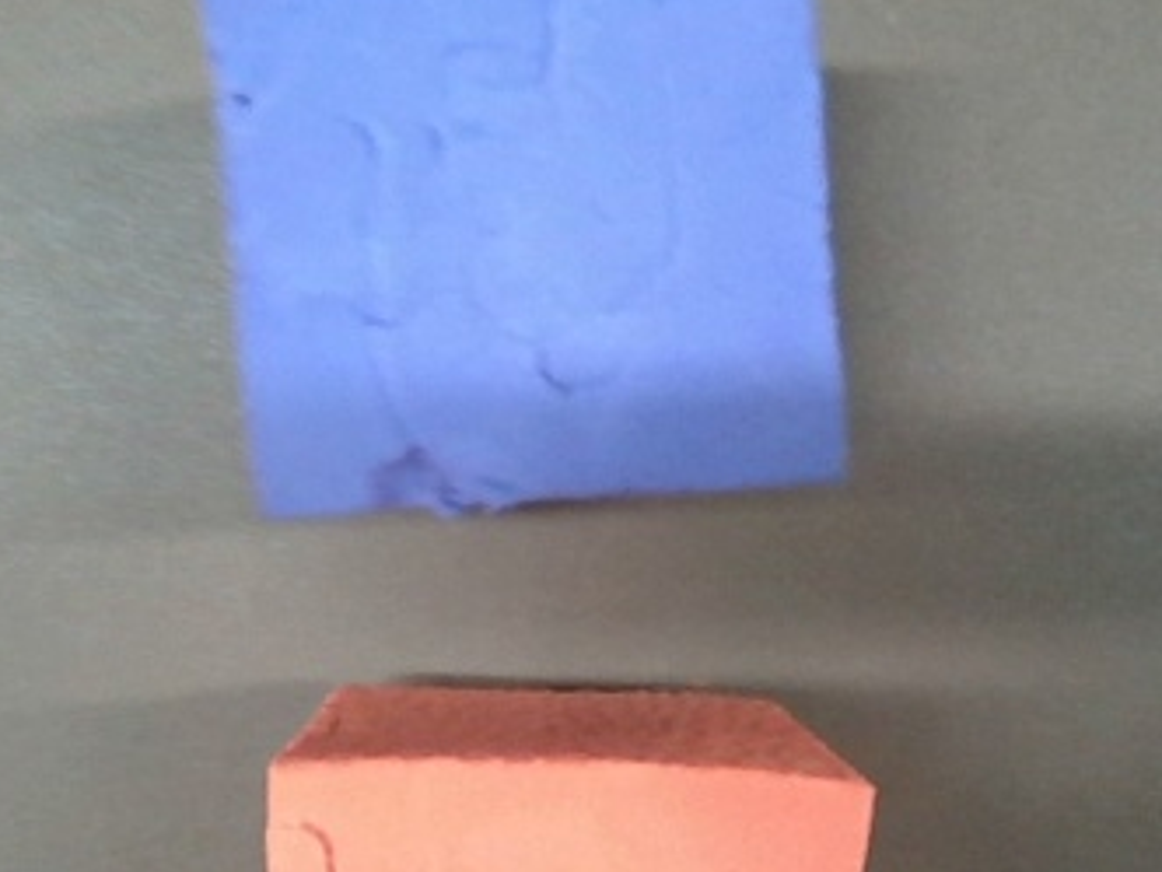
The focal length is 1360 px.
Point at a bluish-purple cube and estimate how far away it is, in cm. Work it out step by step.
Position in the image: (526, 141)
Edges: (230, 234), (823, 188)
Apparent size = √((823 - 230)² + (234 - 188)²) = 595 px
Physical size ≈ 6.0 cm
Distance = focal length · physical size / apparent size = 1360 · 6.0 / 595 = 13.7 cm
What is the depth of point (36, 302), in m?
0.196
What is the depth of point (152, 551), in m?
0.200
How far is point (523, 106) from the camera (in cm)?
13.6
